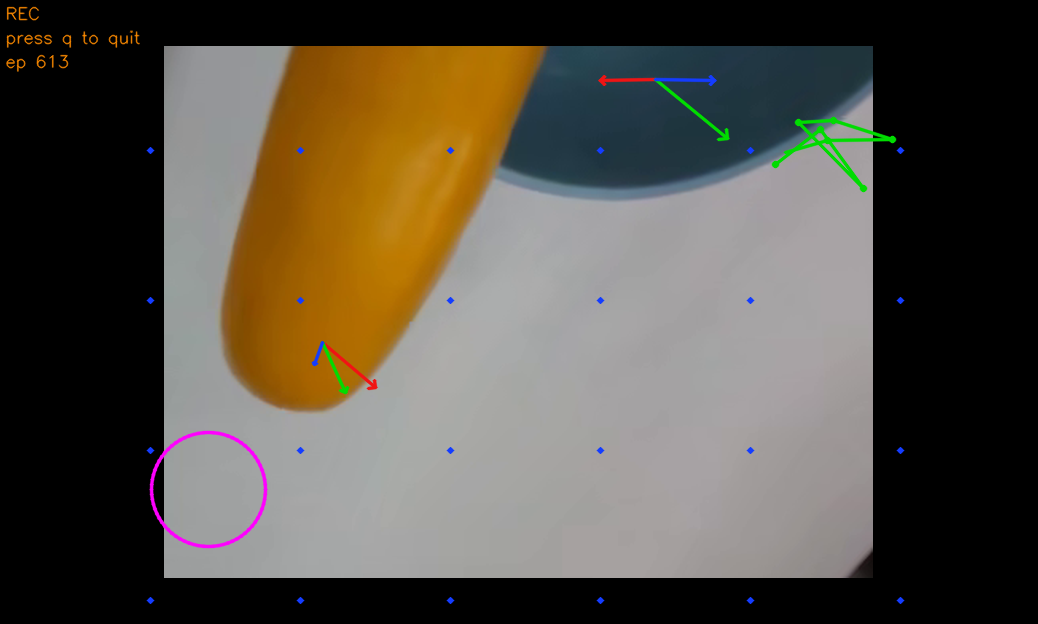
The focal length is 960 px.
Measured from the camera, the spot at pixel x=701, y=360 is 0.484 meters away.
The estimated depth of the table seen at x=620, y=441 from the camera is 0.498 meters.
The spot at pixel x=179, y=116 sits 0.313 meters from the camera.
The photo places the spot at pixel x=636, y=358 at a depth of 0.465 meters.
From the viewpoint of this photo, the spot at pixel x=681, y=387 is 0.491 meters away.
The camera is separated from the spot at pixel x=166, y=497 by 0.403 meters.
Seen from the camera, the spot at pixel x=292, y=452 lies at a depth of 0.415 meters.
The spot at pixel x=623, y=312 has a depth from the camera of 0.442 meters.
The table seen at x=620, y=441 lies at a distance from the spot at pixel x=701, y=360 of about 0.060 meters.
